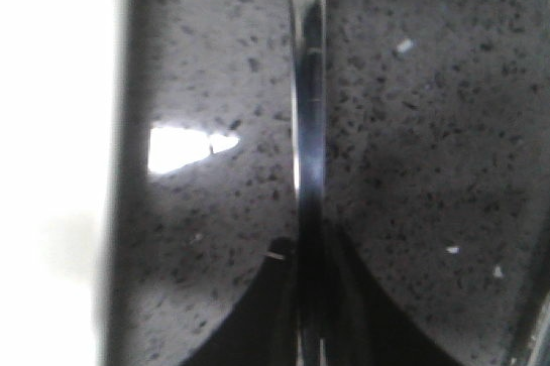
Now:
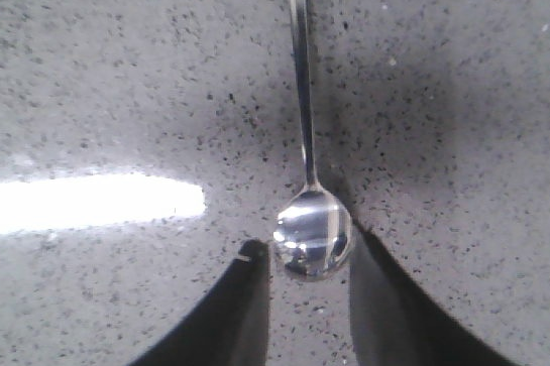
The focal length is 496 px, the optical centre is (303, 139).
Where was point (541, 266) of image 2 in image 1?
out of view
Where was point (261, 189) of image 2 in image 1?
out of view
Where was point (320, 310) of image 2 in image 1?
out of view
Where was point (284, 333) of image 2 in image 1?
out of view
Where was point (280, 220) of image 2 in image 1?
out of view
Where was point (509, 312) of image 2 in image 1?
out of view
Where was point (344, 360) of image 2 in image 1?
out of view
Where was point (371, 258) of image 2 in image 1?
on the gripper
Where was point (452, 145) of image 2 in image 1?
out of view
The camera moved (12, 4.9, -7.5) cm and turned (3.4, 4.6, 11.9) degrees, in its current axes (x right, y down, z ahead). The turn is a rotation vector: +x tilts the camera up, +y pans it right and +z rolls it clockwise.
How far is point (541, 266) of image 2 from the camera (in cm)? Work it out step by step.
Same point in image 1: out of view, so can't triangulate
Estimated depth ≈ 24.5 cm
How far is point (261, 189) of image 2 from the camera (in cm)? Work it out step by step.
Same point in image 1: out of view, so can't triangulate
Estimated depth ≈ 22.2 cm
